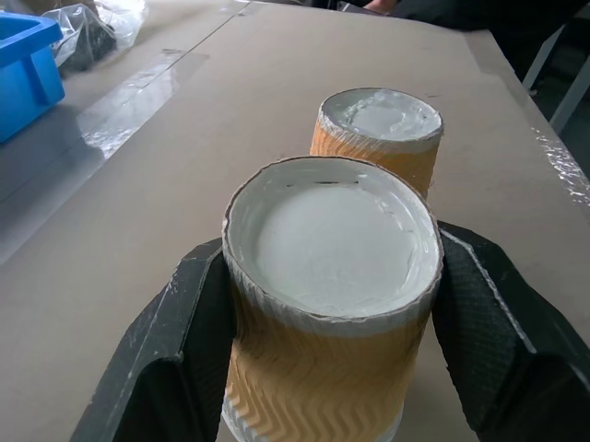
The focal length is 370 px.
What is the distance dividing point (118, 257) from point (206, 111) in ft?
0.570

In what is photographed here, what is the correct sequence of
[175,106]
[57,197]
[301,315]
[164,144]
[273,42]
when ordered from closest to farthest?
[301,315] → [57,197] → [164,144] → [175,106] → [273,42]

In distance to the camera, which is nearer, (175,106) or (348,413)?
(348,413)

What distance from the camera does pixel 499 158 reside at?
0.290m

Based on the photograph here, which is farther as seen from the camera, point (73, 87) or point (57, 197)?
point (73, 87)

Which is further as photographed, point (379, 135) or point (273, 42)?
point (273, 42)

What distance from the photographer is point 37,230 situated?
0.205 metres

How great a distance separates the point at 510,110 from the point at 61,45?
433mm

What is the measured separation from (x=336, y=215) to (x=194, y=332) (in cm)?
4.8

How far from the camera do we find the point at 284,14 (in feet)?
1.854

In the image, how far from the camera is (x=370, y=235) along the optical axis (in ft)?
0.298

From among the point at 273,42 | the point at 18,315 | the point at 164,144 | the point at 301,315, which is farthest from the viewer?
the point at 273,42

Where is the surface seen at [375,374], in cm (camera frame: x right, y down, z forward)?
(1.7, 3.3, 8.0)

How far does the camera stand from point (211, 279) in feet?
0.253

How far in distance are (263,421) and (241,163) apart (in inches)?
7.78

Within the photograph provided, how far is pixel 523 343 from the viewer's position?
2.27 inches

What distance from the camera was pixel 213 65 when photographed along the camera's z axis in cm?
39.9

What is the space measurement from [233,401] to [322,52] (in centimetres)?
43.7

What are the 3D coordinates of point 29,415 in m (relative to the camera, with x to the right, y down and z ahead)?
(-0.099, 0.072, 0.134)

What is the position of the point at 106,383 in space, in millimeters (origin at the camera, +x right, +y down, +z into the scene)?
(-31, 26, 58)

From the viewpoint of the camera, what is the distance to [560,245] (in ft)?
0.720

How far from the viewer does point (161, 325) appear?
6.3 cm

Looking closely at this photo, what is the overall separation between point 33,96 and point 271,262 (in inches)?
11.92
